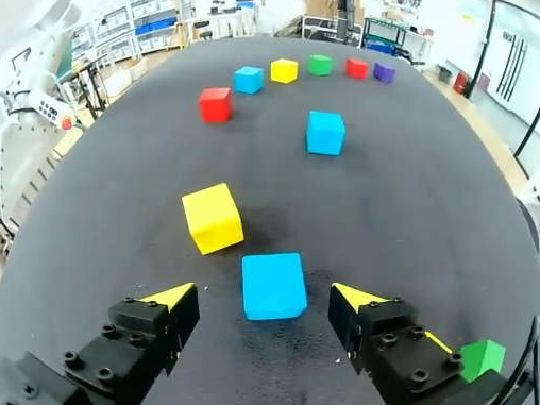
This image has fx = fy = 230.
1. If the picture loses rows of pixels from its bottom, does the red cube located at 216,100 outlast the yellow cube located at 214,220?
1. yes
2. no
1. yes
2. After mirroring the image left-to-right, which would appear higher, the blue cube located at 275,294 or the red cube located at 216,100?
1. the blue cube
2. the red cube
2. the red cube
